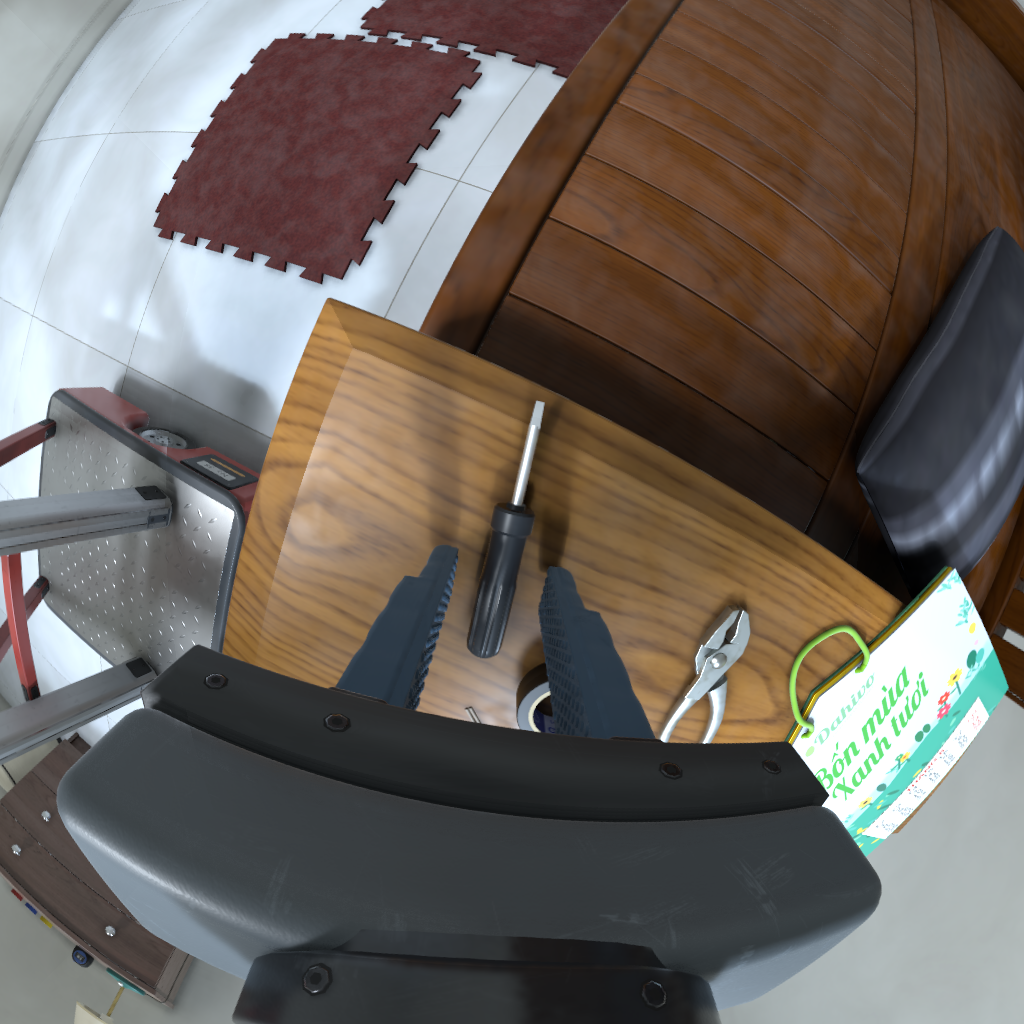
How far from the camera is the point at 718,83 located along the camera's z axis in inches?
10.22

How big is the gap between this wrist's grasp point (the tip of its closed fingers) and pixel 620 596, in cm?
6.6

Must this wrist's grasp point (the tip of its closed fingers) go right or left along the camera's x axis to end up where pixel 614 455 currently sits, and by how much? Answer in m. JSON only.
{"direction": "right", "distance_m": 0.056}

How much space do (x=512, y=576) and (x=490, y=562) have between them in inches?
0.48

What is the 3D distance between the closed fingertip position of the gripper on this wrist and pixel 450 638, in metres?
0.050

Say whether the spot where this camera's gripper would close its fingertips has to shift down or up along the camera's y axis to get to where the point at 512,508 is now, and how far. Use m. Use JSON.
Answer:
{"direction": "up", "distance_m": 0.034}

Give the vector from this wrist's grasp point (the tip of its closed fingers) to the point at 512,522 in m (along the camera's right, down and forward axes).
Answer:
(0.006, -0.027, -0.012)

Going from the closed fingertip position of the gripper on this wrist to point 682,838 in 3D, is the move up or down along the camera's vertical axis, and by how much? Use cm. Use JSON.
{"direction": "down", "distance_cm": 1.6}

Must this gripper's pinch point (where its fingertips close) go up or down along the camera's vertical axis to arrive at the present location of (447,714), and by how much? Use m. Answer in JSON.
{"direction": "down", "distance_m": 0.087}

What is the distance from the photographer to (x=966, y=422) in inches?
9.06

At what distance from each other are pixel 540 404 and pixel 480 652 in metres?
0.122

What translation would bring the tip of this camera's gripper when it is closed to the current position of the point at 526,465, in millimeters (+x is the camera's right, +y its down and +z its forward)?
(12, -53, -10)

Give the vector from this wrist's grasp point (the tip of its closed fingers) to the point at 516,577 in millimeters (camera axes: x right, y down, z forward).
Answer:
(8, -1, 1)

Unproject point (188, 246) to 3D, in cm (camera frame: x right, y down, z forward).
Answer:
(-68.4, -56.1, 63.6)

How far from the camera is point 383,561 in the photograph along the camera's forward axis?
21.8 cm

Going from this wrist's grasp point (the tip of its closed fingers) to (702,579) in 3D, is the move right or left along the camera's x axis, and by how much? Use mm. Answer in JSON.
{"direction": "right", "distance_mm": 109}

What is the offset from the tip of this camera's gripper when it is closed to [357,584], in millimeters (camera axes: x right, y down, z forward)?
(-75, 6, 15)

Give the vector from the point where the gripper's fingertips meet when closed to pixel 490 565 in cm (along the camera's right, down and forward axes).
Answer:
(-0.4, -0.7, -0.3)

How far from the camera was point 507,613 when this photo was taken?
20.9cm

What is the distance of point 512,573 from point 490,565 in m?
0.011
